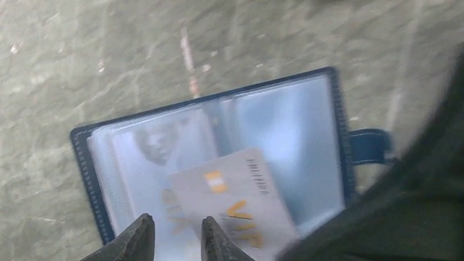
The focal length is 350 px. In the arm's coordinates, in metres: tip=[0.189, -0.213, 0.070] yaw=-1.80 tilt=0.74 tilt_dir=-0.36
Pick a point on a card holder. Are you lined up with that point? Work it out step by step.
Card holder: pixel (277, 116)
Where the gripper would land if lowered straight down: (170, 197)
Error right in the image ≈ 0.060 m
Error up in the image ≈ 0.046 m
Image right, in the arm's axes = (cos(yaw), sin(yaw)) = (cos(-1.80), sin(-1.80)) = (-0.227, -0.974)
Image up, in the arm's axes = (-sin(yaw), cos(yaw)) = (0.974, -0.227)
Move = error right × image right + error up × image up = 0.060 × (-0.227, -0.974) + 0.046 × (0.974, -0.227) = (0.031, -0.069) m
Target = tip + move = (0.189, -0.213) + (0.031, -0.069) = (0.220, -0.282) m
Length of the move = √(0.031² + (-0.069)²) = 0.076 m
Lined up (within 0.02 m)? 0.076 ≥ 0.02, so no
